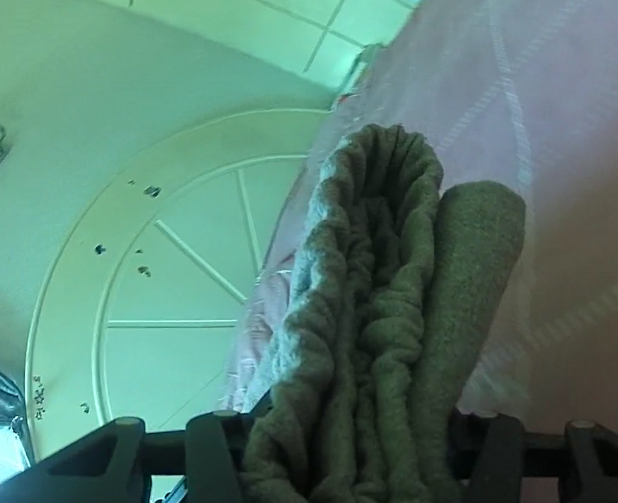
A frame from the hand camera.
Is the spot at [318, 109] farther from the camera than the spot at [289, 190], or is it the other way around?
=> The spot at [318, 109].
What's the depth of the spot at [159, 3] in this frame? Spell it out.
=> One hundred eighty-five centimetres.
From where the camera is, is the spot at [175, 173] the more distant one compared to the spot at [400, 77]? Reply YES or NO.
=> YES.
